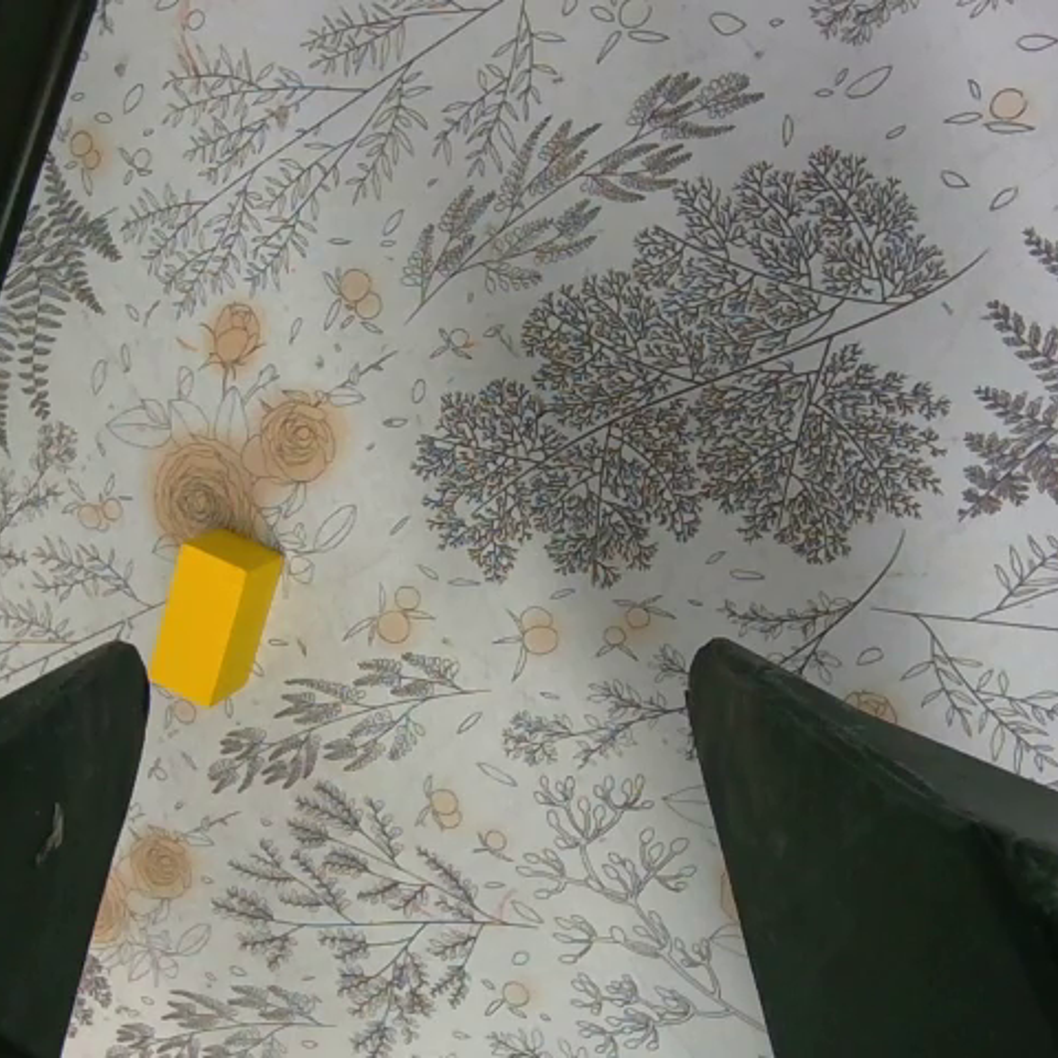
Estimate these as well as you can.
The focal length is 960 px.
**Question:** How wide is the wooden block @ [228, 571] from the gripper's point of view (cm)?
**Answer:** 3.1 cm or so.

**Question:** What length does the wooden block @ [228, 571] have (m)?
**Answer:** Around 0.054 m long.

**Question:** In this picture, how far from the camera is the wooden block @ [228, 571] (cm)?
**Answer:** The depth is 29.4 cm.

